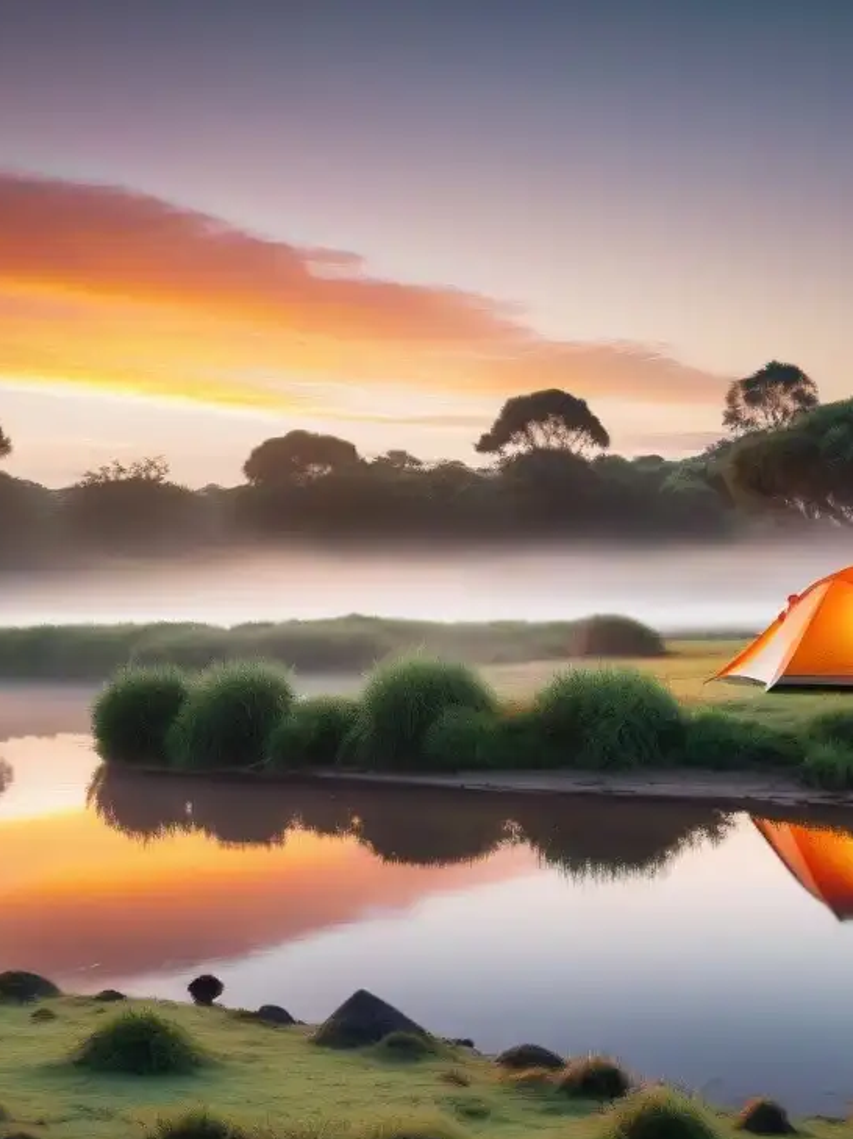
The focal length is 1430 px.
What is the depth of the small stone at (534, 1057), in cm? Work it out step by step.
Opposite edges: (495, 1060), (565, 1061)
Actual size ≈ 34.3 cm
Size in pixels = √((565 - 495)² + (1061 - 1060)²) = 70 px
Depth = focal length × actual size / size in pixels = 1430 × 34.3 / 70 = 700.7 cm
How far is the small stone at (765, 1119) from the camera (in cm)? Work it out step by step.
Opposite edges: (735, 1123), (795, 1131)
Actual size ≈ 25.3 cm
Size in pixels = √((795 - 735)² + (1131 - 1123)²) = 61 px
Depth = focal length × actual size / size in pixels = 1430 × 25.3 / 61 = 593.1 cm
